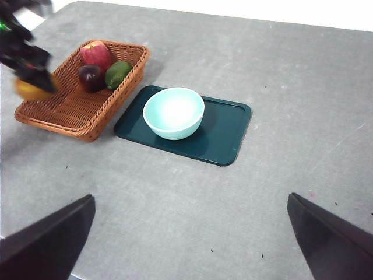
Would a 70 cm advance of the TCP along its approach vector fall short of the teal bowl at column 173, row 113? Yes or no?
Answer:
no
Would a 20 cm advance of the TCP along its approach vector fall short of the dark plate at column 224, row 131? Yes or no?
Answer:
yes
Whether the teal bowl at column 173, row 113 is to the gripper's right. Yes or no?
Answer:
no
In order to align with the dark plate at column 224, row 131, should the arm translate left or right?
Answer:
right
